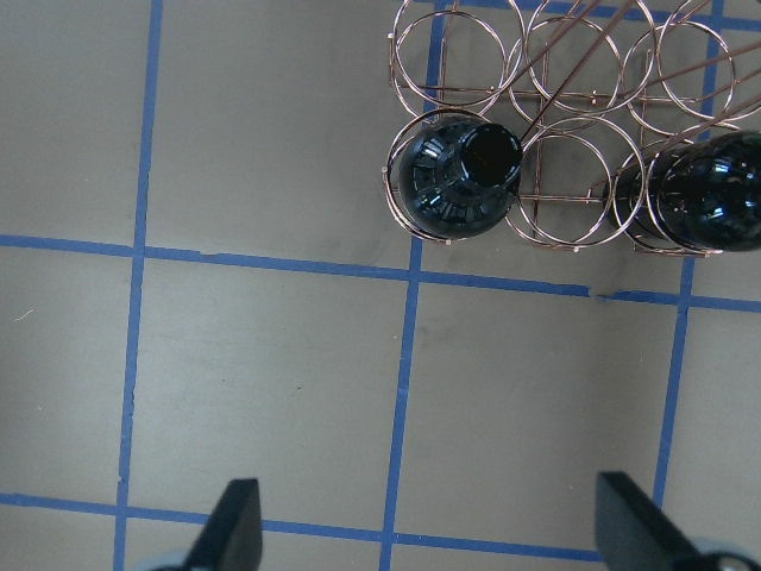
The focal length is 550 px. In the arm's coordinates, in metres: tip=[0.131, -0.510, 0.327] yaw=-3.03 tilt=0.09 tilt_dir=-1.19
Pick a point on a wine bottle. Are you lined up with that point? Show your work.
Wine bottle: pixel (460, 165)
Where the gripper would land: (407, 347)
Gap right in the picture: about 0.020 m
Gap up in the picture: about 0.107 m
Picture right, in the arm's axes = (cos(yaw), sin(yaw)) = (cos(-3.03), sin(-3.03)) = (-0.994, -0.111)
Picture up, in the arm's axes = (-sin(yaw), cos(yaw)) = (0.111, -0.994)
Move = gap right * picture right + gap up * picture up = 0.020 * (-0.994, -0.111) + 0.107 * (0.111, -0.994) = (-0.008, -0.109) m
New position = tip + move = (0.131, -0.510) + (-0.008, -0.109) = (0.123, -0.619) m
Length of the move = sqrt((-0.008)^2 + (-0.109)^2) = 0.109 m
Lined up (within 0.02 m)? 0.109 >= 0.02, so no
